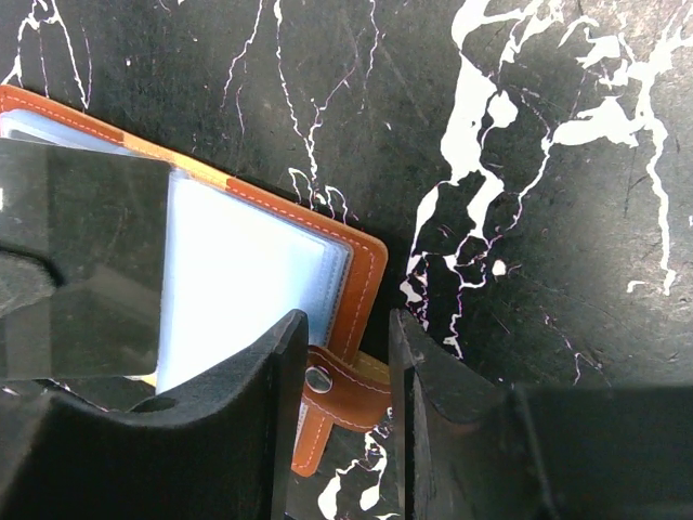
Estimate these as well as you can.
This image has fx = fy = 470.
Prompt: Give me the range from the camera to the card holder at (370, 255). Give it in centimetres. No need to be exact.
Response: Maybe 14 centimetres.

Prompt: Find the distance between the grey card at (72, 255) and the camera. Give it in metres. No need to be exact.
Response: It's roughly 0.16 metres from the lens.

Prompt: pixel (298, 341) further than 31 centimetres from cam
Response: No

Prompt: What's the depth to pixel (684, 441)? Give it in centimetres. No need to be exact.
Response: Depth: 3 centimetres.

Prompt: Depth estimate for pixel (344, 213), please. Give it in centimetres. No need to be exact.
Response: About 15 centimetres from the camera.

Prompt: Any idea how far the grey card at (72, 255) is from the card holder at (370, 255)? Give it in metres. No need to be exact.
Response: Looks like 0.10 metres.

